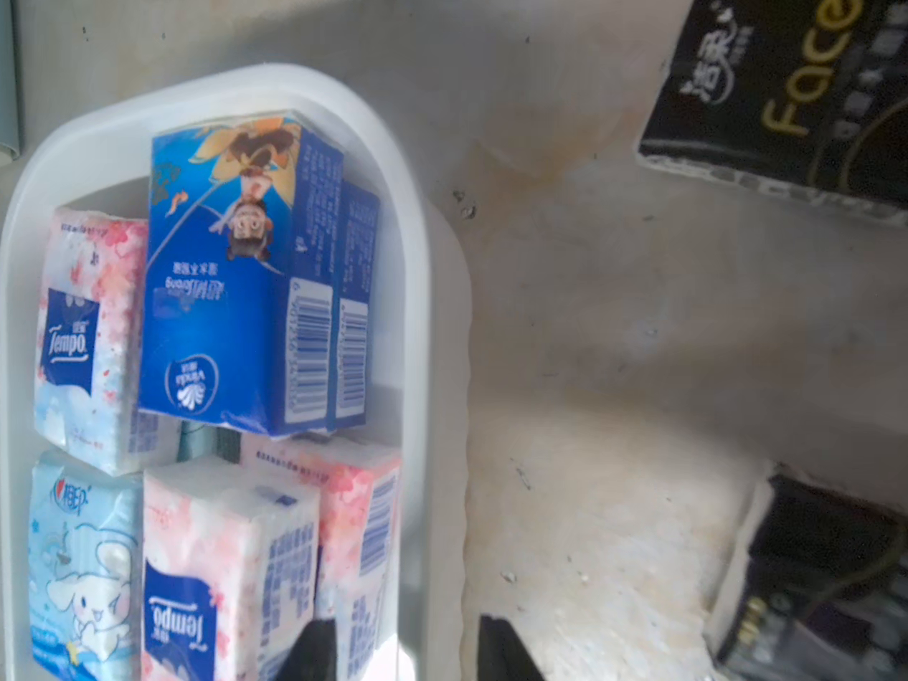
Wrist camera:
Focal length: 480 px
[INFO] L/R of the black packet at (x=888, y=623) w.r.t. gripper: Right.
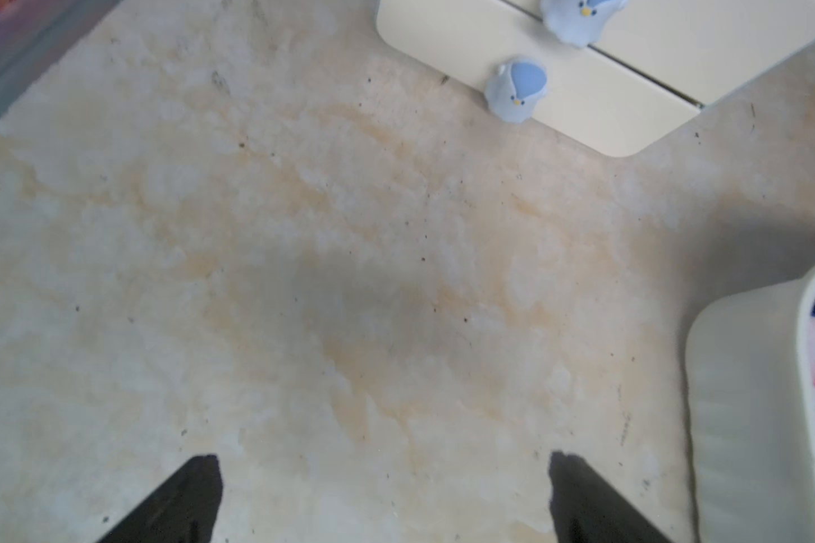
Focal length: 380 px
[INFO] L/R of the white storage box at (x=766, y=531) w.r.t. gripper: Right.
